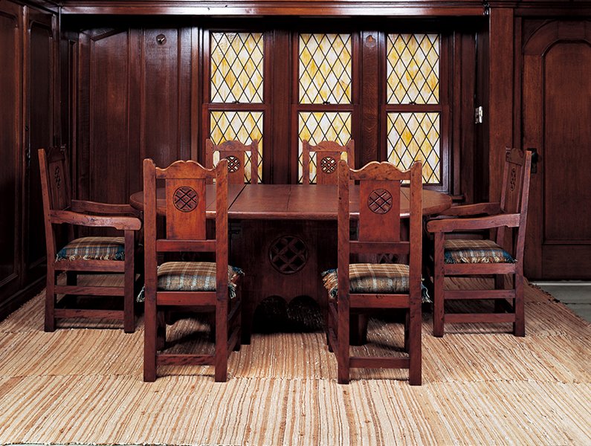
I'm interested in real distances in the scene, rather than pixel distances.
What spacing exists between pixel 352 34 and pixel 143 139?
184 centimetres

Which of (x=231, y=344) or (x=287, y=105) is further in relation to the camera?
(x=287, y=105)

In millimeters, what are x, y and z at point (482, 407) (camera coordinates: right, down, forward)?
(751, 744, 2846)

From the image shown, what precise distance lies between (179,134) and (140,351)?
2426mm

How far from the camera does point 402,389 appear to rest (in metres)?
3.04

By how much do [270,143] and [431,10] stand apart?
1575mm

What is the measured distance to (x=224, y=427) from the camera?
2650 millimetres

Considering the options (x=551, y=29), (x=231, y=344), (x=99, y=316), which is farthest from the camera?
(x=551, y=29)

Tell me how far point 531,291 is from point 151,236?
2.96m

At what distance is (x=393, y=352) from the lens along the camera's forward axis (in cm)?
357

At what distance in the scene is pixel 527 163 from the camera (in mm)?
3807

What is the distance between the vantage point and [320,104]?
560 centimetres

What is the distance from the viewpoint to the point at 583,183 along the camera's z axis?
5.32 metres

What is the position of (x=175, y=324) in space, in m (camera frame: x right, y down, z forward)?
(-0.69, 0.58, 4.06)

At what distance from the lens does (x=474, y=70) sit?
18.2 feet

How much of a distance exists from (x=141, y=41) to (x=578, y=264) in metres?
3.78

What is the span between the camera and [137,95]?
5574 mm

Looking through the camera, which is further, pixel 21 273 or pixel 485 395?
pixel 21 273

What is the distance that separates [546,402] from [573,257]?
272 centimetres

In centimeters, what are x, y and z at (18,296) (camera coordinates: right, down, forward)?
(-176, 47, 448)

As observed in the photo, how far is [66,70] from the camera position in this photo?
17.8 feet

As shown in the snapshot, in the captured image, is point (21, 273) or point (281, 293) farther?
point (21, 273)

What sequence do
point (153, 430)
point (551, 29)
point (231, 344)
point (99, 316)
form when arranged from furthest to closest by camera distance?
point (551, 29) > point (99, 316) > point (231, 344) > point (153, 430)
